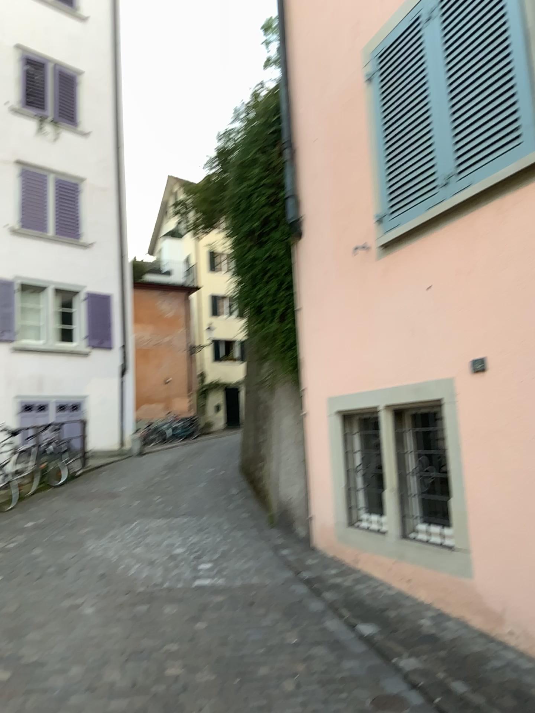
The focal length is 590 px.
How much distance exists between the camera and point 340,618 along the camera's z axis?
149 inches

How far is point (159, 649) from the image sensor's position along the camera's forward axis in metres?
3.38

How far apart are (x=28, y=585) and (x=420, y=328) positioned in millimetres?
3450

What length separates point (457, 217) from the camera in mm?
3684

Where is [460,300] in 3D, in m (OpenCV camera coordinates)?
(1.16, -0.33, 3.61)

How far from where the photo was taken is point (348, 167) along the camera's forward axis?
4.83 m

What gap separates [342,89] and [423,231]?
1705 mm

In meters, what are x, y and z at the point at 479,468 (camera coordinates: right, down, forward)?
(1.22, 0.66, 3.45)

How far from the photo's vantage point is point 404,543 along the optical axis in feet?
13.6

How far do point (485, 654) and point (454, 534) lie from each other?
701 millimetres

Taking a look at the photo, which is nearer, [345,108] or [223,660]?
[223,660]

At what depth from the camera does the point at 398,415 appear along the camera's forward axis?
4281 millimetres

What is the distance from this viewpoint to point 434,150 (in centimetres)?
382

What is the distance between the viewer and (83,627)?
3.69 m

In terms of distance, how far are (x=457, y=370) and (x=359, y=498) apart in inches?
67.3

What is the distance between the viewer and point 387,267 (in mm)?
4355

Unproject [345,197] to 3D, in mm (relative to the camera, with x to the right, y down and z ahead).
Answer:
(631, -1286, 4879)

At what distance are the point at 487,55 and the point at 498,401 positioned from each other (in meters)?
1.98

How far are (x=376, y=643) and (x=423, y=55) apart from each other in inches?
145
